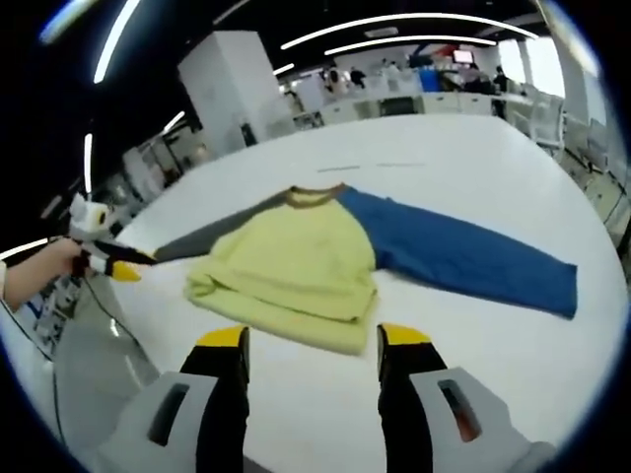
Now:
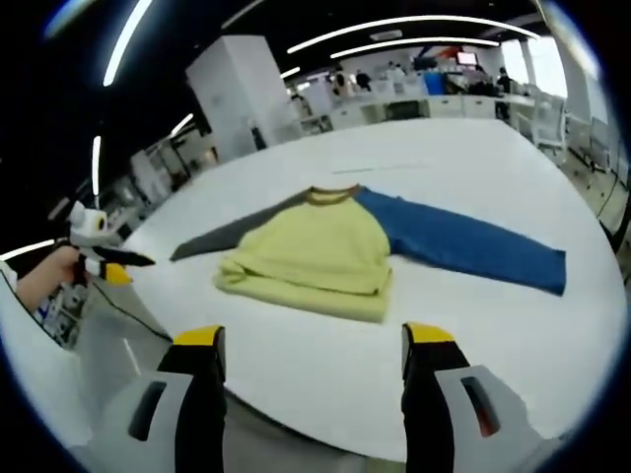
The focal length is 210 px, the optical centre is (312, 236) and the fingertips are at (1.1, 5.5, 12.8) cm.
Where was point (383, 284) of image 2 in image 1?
[365, 309]
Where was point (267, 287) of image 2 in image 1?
[236, 303]
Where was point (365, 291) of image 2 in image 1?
[343, 316]
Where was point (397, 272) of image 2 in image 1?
[383, 292]
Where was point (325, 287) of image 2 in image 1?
[299, 308]
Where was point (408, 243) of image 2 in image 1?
[398, 256]
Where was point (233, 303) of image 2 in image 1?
[200, 318]
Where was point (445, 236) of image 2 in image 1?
[441, 246]
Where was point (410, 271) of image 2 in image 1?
[399, 290]
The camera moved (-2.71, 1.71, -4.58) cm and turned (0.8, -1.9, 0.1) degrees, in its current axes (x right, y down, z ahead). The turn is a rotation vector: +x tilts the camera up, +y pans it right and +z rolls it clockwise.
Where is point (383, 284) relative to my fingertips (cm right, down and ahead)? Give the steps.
Match in image 1: (365, 309)
Lens distortion: small
With the camera's turn undone = (365, 309) rotated by (-0.8, 1.9, -0.1) degrees = (373, 313)
Disparity in y = 313 - 284 = 29 px
Pixels from centre = 313 - 236 = 77 px
Depth = (focal length * move down - pixels from centre * move ahead) / disparity = (210 * 1.71 - 77 * (-4.58)) / 29 = (359.1 - (-352.66)) / 29 = 711.76 / 29 = 24.5 cm
Right of the camera ~ 8.9 cm
Down from the camera ~ 6.0 cm
From the fingertips = (right, down, depth) - fingertips = (8.9, 6.0, 24.5) - (1.1, 5.5, 12.8) = (7.8, 0.5, 11.7) cm
Between the fingers? no
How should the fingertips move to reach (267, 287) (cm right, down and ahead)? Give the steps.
Match in image 1: (236, 303)
Lens distortion: too large to triangulate
Depth by eye ~ 31.9 cm
Right of the camera ~ -7.1 cm
Down from the camera ~ 8.0 cm
From the fingertips = (right, down, depth) - fingertips = (-7.1, 8.0, 31.9) - (1.1, 5.5, 12.8) = (-8.2, 2.5, 19.1) cm
Between the fingers? no
